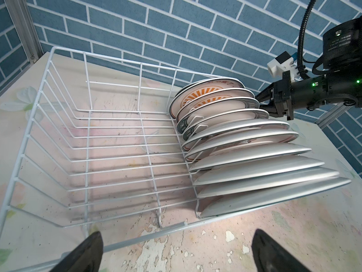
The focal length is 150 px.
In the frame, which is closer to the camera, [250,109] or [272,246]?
[272,246]

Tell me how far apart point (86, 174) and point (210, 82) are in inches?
11.70

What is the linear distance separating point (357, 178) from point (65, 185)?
899 millimetres

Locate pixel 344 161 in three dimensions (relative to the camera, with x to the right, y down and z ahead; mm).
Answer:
(652, 93, 621)

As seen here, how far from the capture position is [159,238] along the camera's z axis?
0.24 metres

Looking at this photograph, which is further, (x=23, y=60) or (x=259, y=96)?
(x=23, y=60)

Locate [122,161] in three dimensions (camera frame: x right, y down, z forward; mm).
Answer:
(-123, 50, 309)

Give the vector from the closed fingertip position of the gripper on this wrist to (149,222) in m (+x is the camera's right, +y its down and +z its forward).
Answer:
(-0.051, 0.082, 0.163)

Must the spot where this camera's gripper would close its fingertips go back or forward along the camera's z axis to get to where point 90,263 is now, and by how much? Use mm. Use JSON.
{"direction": "back", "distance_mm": 20}

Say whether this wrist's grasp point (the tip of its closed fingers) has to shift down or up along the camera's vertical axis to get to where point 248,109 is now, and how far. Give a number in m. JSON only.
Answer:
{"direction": "up", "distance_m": 0.100}

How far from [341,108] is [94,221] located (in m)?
1.02

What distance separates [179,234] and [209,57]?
505 millimetres

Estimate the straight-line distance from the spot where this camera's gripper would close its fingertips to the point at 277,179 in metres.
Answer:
0.14

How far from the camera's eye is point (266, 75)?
0.61 m

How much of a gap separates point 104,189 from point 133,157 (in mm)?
82

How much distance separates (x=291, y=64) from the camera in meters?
0.37

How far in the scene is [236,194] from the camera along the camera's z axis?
18.8 cm

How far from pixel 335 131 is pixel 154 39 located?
2.910ft

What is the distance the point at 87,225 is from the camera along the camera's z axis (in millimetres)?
222

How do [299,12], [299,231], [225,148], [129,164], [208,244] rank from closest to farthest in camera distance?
[225,148], [208,244], [129,164], [299,231], [299,12]

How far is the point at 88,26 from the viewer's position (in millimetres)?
451

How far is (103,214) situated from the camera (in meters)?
0.24

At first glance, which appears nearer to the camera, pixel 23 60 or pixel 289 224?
pixel 289 224

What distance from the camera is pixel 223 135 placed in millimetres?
235

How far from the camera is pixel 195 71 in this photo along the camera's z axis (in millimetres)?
570

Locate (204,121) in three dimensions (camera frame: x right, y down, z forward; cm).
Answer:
(4.1, -2.3, 27.8)

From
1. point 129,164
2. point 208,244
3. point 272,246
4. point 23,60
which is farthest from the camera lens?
point 23,60
